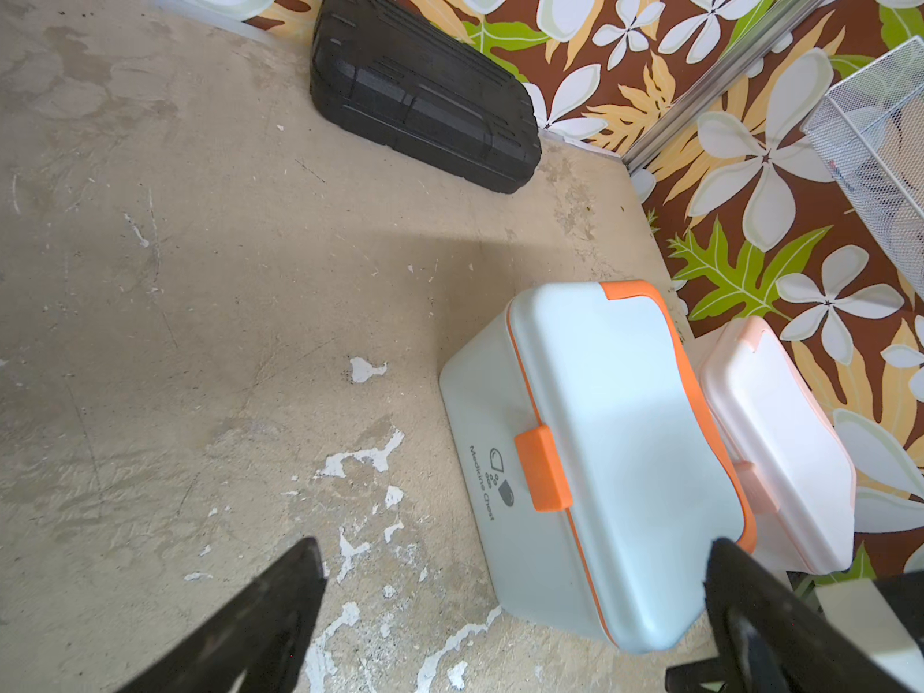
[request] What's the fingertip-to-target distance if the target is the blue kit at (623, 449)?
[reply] The blue kit at (623, 449) sits 159 mm from the gripper's fingertips.
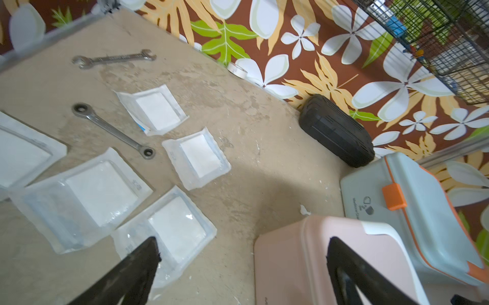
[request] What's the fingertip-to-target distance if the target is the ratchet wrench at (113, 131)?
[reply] The ratchet wrench at (113, 131) sits 294 mm from the gripper's fingertips.
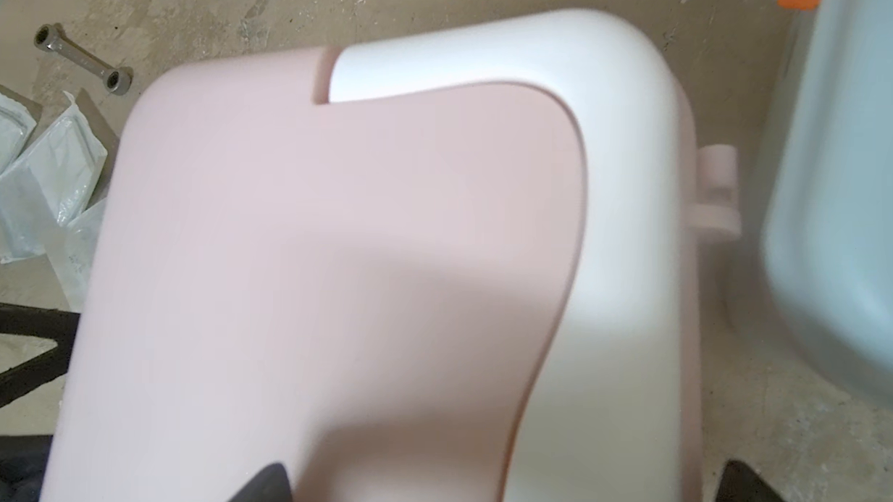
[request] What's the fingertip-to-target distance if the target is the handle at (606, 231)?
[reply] The handle at (606, 231) sits 52 mm from the gripper's fingertips.
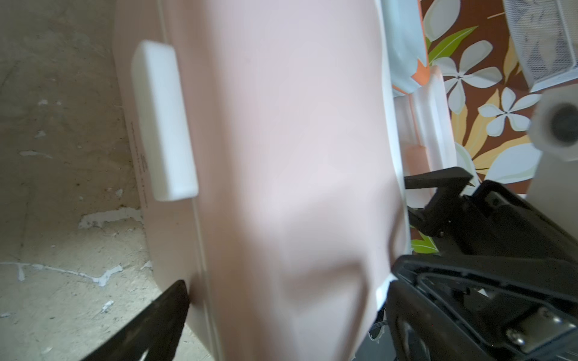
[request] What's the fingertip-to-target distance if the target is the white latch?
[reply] The white latch sits 83 mm from the gripper's fingertips.
